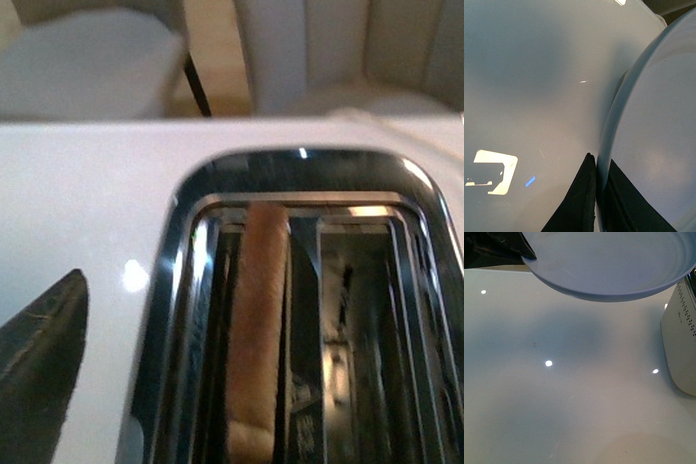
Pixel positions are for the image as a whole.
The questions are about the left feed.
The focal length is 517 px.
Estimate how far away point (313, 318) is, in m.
0.229
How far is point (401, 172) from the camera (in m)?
0.276
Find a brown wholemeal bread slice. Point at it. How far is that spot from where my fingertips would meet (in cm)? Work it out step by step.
Where the fingertips would meet: at (282, 292), depth ≈ 10.0 cm
Brown wholemeal bread slice: at (259, 327), depth ≈ 19.8 cm
Forward = object depth - fingertip depth = 19.8 - 10.0 = 9.8 cm
Right of the fingertips ≈ -0.1 cm
Down from the fingertips ≈ 3.6 cm
Straight-line distance = sqrt(forward^2 + right^2 + down^2) = sqrt(9.8^2 + (-0.1)^2 + 3.6^2) = 10.4 cm
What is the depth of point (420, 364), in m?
0.218
